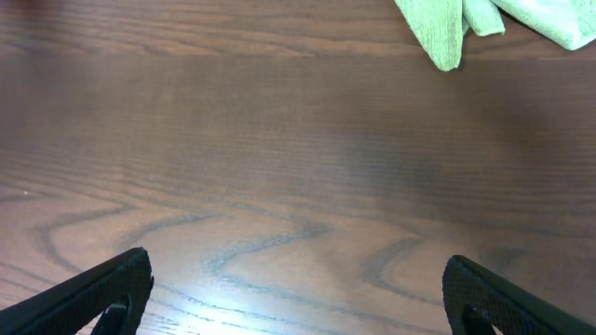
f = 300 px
[request] Tell me the sideways offset of the cloth at x=562, y=19 relative to the end effector. Answer in centimetres. A rough figure will do.
[reply] 24 right
[request] remaining gripper advance to the cloth at x=562, y=19, in centimetres? A rough figure will do.
[reply] 23
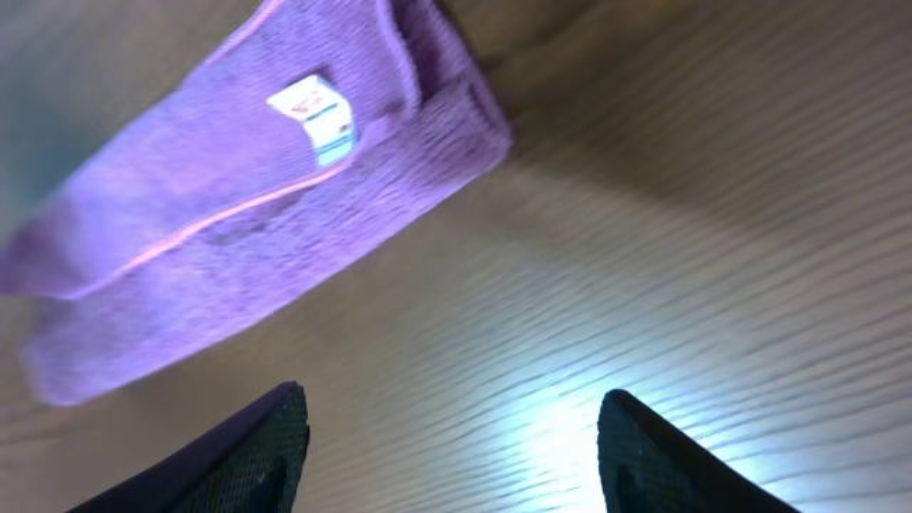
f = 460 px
[request] Tell me the sideways offset of the purple cloth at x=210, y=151 relative to the end effector. Answer in centimetres. A rough figure will do.
[reply] 11 left
[request] remaining gripper advance to the purple cloth, in centimetres? A rough figure will do.
[reply] 13
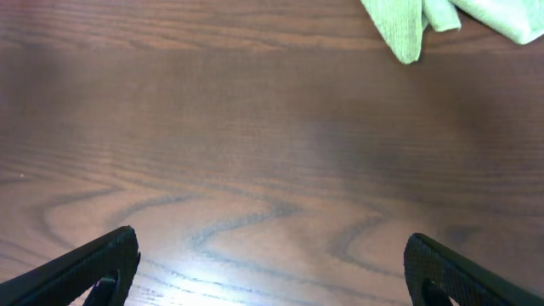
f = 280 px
[request] Tell me the sideways offset of the cloth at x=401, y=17 relative to the end effector. Answer in centimetres. A rough figure will do.
[reply] 13 right
[request] remaining gripper advance to the cloth, in centimetres? A rough figure will do.
[reply] 23
